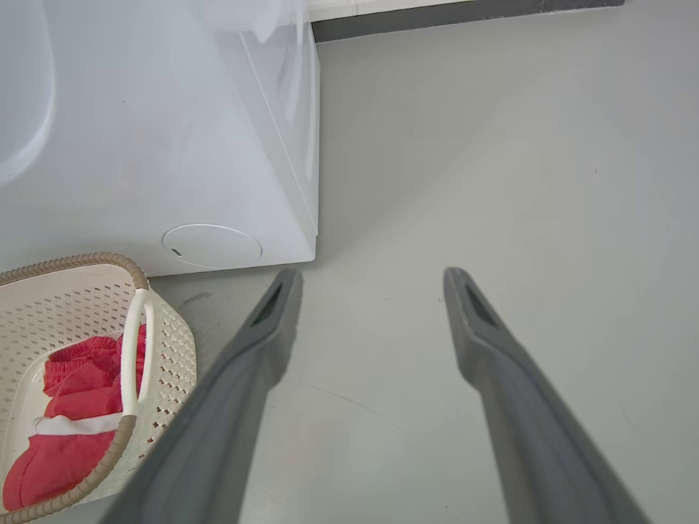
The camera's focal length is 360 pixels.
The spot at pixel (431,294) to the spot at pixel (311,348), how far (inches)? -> Approximately 6.8 in.
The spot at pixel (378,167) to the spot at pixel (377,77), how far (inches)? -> Approximately 9.5 in.
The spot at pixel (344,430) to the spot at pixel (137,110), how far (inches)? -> Approximately 14.7 in.
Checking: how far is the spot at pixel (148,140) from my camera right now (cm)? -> About 29.4 cm from the camera.
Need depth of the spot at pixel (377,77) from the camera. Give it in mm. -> Roughly 710 mm from the viewpoint.
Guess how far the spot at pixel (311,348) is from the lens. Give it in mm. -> The depth is 463 mm.
